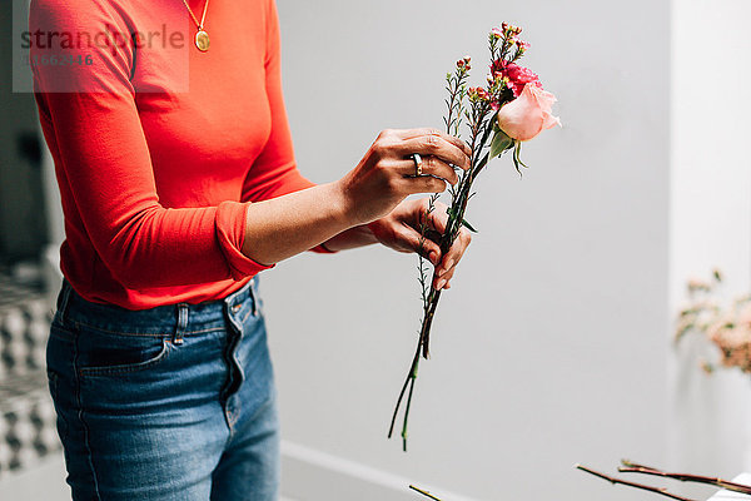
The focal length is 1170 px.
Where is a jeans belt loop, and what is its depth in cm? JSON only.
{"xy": [64, 299], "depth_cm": 146.0}
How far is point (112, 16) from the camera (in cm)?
127.6
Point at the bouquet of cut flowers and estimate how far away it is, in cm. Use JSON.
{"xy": [486, 139], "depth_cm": 120.0}
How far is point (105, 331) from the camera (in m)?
1.421
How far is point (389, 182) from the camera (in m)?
1.164
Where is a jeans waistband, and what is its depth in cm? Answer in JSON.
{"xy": [154, 315], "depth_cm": 142.9}
